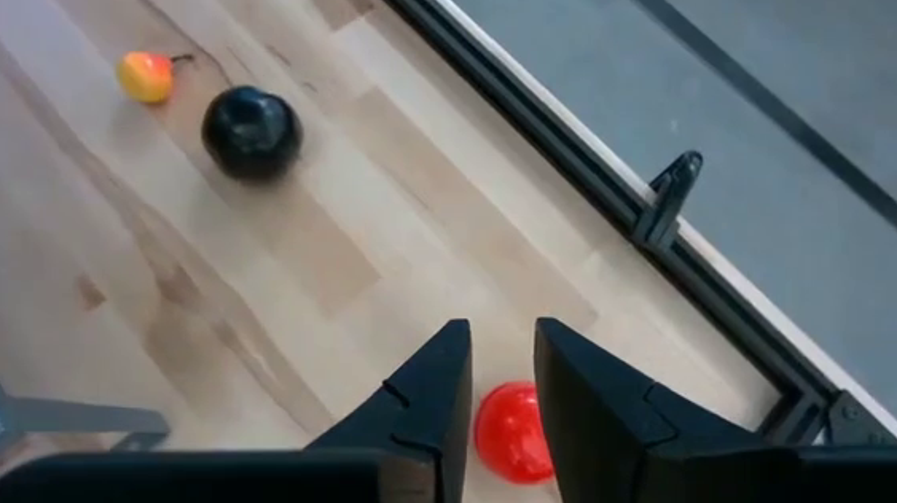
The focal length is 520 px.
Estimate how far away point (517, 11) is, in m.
1.49
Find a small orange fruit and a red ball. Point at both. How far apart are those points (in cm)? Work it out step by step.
Small orange fruit: at (142, 69), depth ≈ 32.7 cm
Red ball: at (510, 443), depth ≈ 27.0 cm
Gap in the image plane ≈ 31.4 cm
Depth gap = 32.7 - 27.0 = 5.7 cm
Distance = √(gap in the image plane² + depth gap²) = √(31.4² + 5.7²) = 31.9 cm
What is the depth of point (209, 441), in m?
0.29
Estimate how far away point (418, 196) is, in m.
0.35
